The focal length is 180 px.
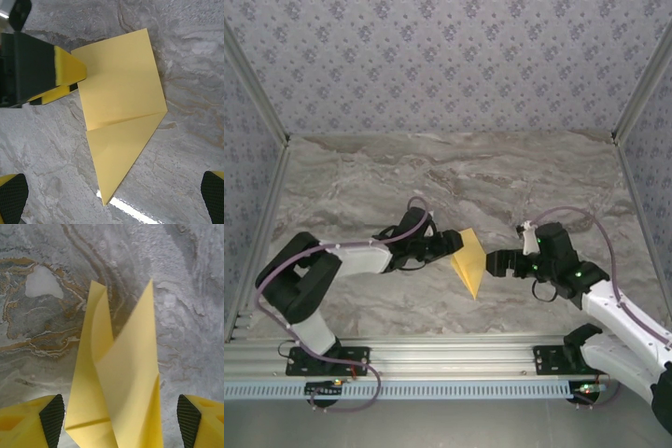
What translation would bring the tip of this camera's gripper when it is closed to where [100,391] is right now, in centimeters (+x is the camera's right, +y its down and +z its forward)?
(-1.3, 0.6, 4.3)

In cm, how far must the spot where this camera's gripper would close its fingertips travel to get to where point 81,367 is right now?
4.2

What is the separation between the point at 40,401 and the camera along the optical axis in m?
0.081

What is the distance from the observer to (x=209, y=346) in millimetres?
277

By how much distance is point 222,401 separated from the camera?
0.340m

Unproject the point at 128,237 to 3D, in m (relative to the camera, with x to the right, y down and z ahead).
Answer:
(0.013, -0.078, 0.145)

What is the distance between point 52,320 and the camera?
0.109m

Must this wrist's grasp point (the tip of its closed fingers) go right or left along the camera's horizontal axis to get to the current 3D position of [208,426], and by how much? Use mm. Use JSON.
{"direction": "right", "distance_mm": 29}

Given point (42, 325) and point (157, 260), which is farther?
point (157, 260)

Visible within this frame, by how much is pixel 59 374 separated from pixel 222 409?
88 millimetres

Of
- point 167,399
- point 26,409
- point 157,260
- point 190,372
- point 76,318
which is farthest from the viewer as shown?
point 190,372

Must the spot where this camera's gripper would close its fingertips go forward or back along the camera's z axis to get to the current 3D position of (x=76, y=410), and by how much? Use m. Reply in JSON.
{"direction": "forward", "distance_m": 0.031}

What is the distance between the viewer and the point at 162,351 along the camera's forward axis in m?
0.188

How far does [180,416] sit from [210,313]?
22.7 centimetres

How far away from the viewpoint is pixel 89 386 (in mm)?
129

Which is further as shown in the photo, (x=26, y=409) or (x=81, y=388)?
(x=81, y=388)

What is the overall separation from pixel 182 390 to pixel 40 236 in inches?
8.50

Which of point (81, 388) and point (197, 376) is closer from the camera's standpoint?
point (81, 388)

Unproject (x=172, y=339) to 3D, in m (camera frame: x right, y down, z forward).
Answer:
(0.066, 0.004, 0.200)

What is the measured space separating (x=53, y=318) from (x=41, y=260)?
0.107 feet

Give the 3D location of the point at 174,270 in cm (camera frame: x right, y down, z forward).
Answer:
(6.8, -7.0, 19.5)

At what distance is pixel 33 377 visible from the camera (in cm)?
10.3

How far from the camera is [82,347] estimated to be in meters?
0.123

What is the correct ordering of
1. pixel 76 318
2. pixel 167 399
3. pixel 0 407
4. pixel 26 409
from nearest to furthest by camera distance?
pixel 26 409, pixel 0 407, pixel 76 318, pixel 167 399

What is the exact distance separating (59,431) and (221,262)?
32.9 centimetres

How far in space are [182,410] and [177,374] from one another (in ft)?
0.451

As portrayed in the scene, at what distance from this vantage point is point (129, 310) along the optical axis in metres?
0.151
